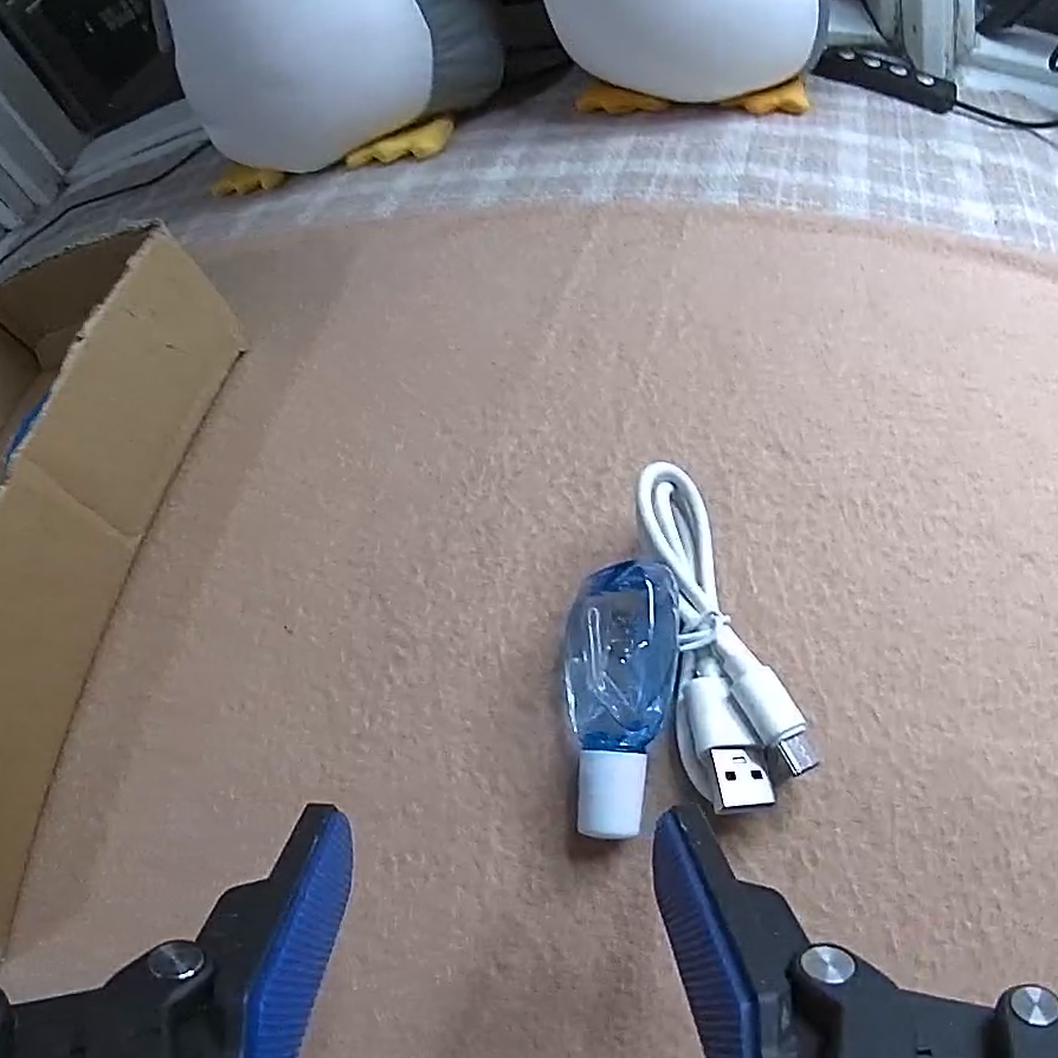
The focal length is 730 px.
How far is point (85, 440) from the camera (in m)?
0.192
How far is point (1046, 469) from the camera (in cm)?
14.5
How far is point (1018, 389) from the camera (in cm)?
15.6
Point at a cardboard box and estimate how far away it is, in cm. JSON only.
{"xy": [130, 342], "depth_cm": 20.0}
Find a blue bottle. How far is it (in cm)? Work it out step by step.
Position in the image: (624, 619)
Edges: (620, 563), (620, 838)
Size in the image = 838 - 563 = 275 px
Actual size ~ 5.7 cm
Depth = focal length * actual size / size in the image = 730 * 5.7 / 275 = 15.1 cm
